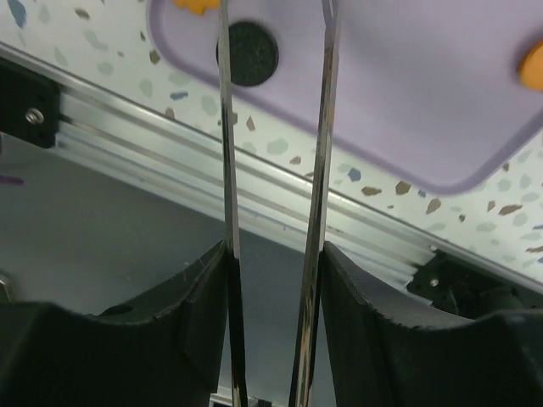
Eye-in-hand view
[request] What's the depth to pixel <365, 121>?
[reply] 28.1 cm
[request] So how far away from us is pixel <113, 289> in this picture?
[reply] 46.4 cm
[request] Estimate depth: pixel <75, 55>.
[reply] 26.9 cm
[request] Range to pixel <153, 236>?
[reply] 39.0 cm
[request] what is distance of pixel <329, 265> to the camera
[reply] 12.1 cm
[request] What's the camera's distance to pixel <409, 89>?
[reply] 26.1 cm
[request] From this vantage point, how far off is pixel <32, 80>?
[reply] 27.5 cm
